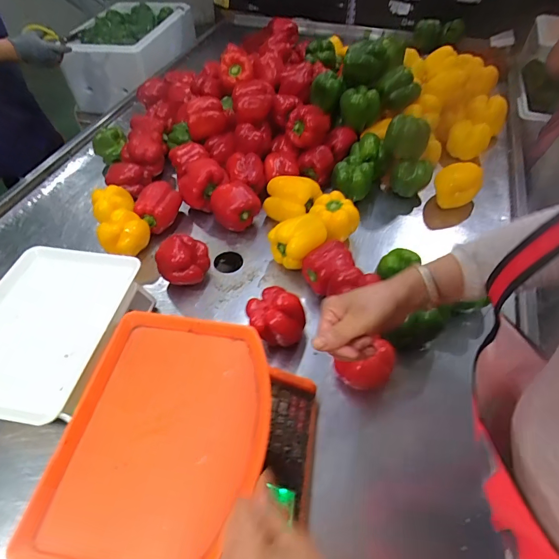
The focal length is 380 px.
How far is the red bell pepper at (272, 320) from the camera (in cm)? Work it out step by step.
Edges: (276, 286), (276, 347)
Real span ~ 9.9 cm
Apparent span = 347 - 286 = 61 px
Distance from the camera = focal length * real span / apparent span = 380 * 9.9 / 61 = 61.7 cm
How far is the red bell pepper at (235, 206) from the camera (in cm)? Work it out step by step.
Edges: (210, 206), (261, 206)
Real span ~ 10.7 cm
Apparent span = 261 - 210 = 51 px
Distance from the camera = focal length * real span / apparent span = 380 * 10.7 / 51 = 79.7 cm
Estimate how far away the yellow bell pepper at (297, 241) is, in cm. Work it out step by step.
Edges: (316, 215), (275, 261)
Real span ~ 11.8 cm
Apparent span = sqrt((316 - 275)**2 + (261 - 215)**2) = 62 px
Distance from the camera = focal length * real span / apparent span = 380 * 11.8 / 62 = 72.3 cm
